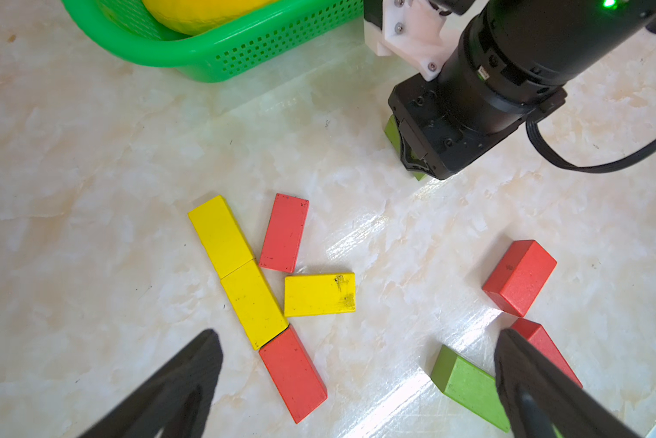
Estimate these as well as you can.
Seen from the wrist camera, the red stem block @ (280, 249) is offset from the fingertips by seven centimetres to the left.
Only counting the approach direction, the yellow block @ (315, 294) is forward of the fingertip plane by twelve centimetres.
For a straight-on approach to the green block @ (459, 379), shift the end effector eight centimetres to the right and fifteen centimetres down.
